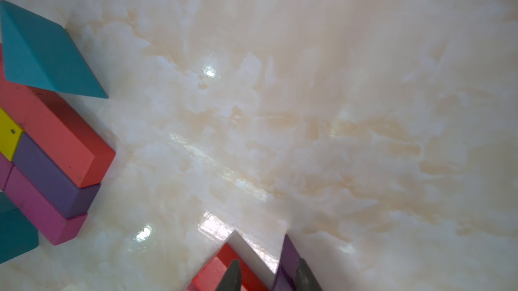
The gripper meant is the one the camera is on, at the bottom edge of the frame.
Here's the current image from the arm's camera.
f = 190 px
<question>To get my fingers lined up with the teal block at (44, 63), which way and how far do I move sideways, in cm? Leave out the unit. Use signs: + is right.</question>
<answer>-12.6</answer>
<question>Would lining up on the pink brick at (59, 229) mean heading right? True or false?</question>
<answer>false</answer>
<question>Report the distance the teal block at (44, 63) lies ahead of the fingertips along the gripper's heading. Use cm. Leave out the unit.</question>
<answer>5.5</answer>
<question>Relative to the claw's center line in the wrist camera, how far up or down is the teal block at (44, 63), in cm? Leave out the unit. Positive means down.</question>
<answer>-8.7</answer>
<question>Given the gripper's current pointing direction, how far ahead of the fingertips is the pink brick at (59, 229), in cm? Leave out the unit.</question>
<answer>4.4</answer>
